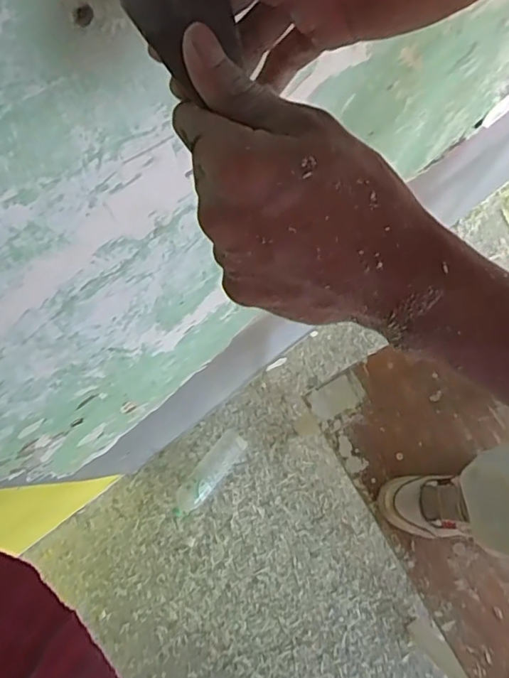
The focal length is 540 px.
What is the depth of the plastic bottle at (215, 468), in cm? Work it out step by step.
Edge pixels: (241, 436), (174, 514)
Physical span ≈ 33.9 cm
Apparent span = √((241 - 174)² + (514 - 436)²) = 103 px
Distance from the camera = focal length · physical span / apparent span = 540 · 33.9 / 103 = 177.7 cm
